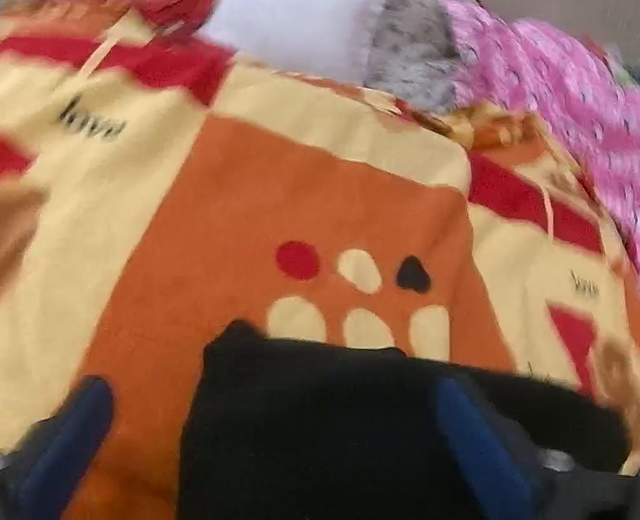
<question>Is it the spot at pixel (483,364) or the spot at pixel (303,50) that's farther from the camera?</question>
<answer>spot at pixel (303,50)</answer>
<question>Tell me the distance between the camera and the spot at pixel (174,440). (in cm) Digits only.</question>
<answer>12.1</answer>
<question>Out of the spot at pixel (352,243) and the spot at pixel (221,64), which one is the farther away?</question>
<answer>spot at pixel (221,64)</answer>
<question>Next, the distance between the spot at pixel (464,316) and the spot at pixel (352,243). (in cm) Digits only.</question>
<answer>8.9</answer>
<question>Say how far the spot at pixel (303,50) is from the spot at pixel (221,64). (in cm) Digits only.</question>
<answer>50.8</answer>
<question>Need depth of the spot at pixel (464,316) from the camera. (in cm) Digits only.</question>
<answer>24.5</answer>
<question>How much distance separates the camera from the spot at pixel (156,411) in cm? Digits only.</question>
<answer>12.6</answer>
